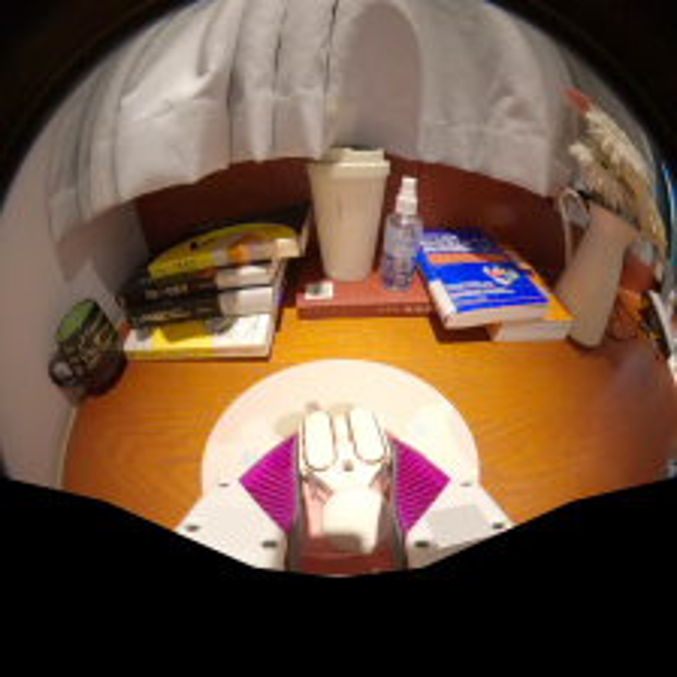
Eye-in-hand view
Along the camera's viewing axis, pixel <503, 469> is 173 millimetres out.
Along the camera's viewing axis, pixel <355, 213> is 261 millimetres out.
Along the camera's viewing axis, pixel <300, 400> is 232 millimetres out.
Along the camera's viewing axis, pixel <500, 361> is 261 millimetres out.
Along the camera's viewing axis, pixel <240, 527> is 68 millimetres out.
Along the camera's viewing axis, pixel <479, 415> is 216 millimetres out.
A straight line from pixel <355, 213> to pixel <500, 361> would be 231 millimetres long.
